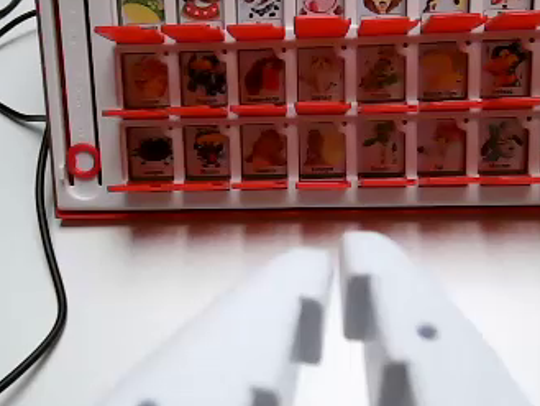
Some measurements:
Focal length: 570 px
Please compute the straight-line distance between the red-and-white game board located at (338, 17) and pixel (189, 260). (in mm) Tell me briefly. As the crow flies, the red-and-white game board located at (338, 17) to pixel (189, 260) is 143 millimetres.
Please compute the straight-line distance between pixel (478, 120) and pixel (40, 109). (in mm) Tell me briefly. As the crow flies, pixel (478, 120) to pixel (40, 109) is 275 millimetres.
Please compute the straight-line distance between pixel (499, 107) and pixel (164, 38). (in mm) Tell me briefly. As the crow flies, pixel (499, 107) to pixel (164, 38) is 173 millimetres.
Please compute the straight-line distance between pixel (338, 15) and pixel (112, 119). (in mm) Tell me briefly. As the crow flies, pixel (338, 15) to pixel (112, 119) is 131 millimetres.
For this image, determine the depth of the red-and-white game board located at (338, 17). (in mm) Tell me briefly. The distance from the camera to the red-and-white game board located at (338, 17) is 265 millimetres.
From the camera's point of view, is pixel (40, 109) more than 890 millimetres away? (Y/N) N
Give the depth of pixel (478, 120) relative to the camera. (in mm) Tell me briefly. Seen from the camera, pixel (478, 120) lies at a depth of 298 millimetres.
